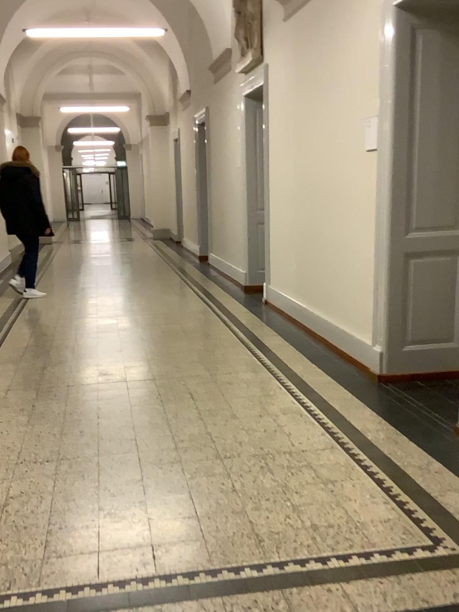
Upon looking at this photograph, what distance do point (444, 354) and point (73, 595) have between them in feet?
10.7

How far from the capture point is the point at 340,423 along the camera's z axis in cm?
404

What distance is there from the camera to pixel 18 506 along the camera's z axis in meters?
3.05

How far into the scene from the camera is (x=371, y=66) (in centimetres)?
466

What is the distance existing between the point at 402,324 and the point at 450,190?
2.98ft

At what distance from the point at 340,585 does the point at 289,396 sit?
2.20m

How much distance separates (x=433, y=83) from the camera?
180 inches

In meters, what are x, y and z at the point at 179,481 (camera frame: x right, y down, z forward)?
(-0.23, 0.80, 3.27)

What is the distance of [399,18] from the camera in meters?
4.48

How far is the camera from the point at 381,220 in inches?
183

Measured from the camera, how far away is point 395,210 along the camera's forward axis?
4652mm

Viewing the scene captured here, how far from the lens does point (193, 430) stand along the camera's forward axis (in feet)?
13.0

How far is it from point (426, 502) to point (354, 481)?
351 mm

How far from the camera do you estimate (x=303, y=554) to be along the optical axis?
8.55ft

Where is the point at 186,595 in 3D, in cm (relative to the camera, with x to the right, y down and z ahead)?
(-14, 95, 235)

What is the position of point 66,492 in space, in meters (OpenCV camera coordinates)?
(-0.73, 0.83, 3.18)
